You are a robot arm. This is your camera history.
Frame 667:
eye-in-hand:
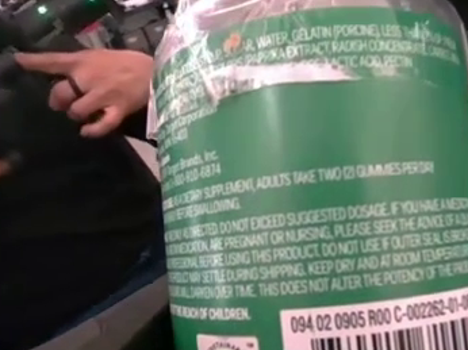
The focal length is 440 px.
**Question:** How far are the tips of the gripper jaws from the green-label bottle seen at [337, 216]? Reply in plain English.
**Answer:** Straight-line range from the fingertips to the green-label bottle seen at [337, 216]: 0.049 m.

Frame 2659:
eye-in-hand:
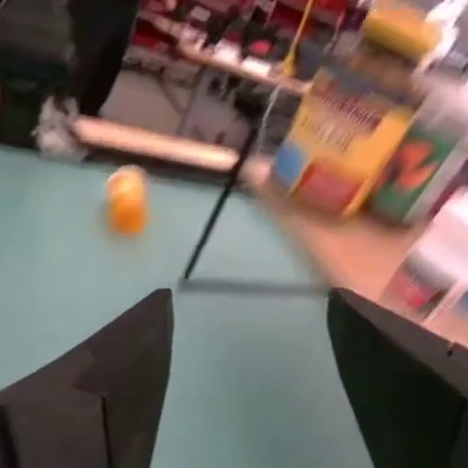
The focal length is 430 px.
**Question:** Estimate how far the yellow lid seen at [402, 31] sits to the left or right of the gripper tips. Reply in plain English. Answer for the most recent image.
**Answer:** Seen from the wrist camera, the yellow lid seen at [402, 31] is offset from the fingertips by 0.101 m to the right.

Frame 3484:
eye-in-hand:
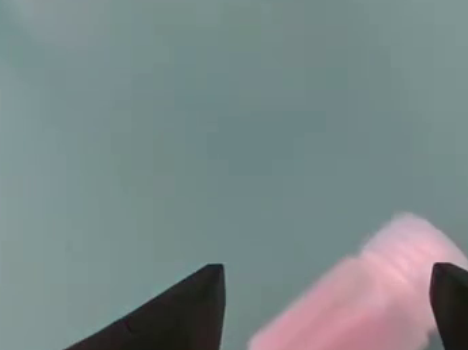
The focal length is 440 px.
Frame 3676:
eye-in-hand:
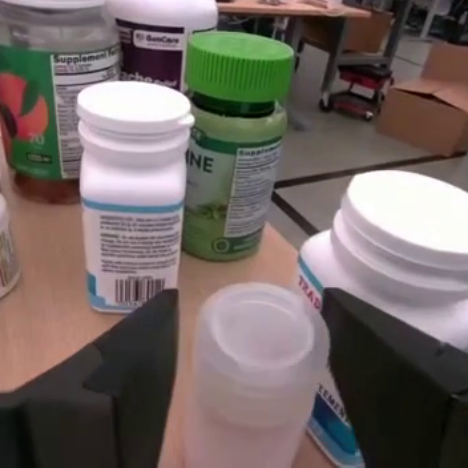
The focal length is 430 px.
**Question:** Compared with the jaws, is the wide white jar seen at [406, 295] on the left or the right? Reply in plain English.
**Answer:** To reach the wide white jar seen at [406, 295], the hand has to go right.

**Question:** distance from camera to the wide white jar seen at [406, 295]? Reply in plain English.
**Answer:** Along the camera's viewing axis, the wide white jar seen at [406, 295] is 0.102 m out.

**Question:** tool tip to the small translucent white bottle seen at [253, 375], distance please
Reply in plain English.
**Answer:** From the end effector fingertips to the small translucent white bottle seen at [253, 375] it is 0.023 m.

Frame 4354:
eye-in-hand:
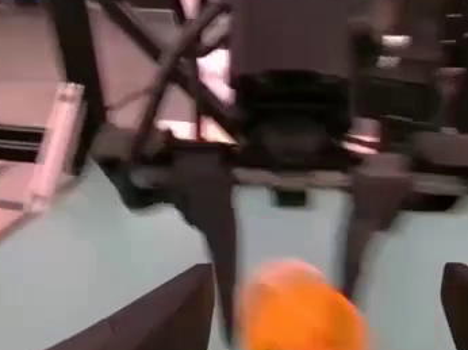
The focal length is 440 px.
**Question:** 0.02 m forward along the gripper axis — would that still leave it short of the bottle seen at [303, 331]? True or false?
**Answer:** True

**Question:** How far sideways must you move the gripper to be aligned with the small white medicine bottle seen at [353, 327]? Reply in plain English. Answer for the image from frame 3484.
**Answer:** The left/right displacement of the small white medicine bottle seen at [353, 327] relative to the tool tip is 0.009 m to the right.

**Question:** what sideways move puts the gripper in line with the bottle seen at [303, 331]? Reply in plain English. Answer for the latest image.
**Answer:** I need to move sideways to line up with the bottle seen at [303, 331], and the move is 0.004 m to the left.

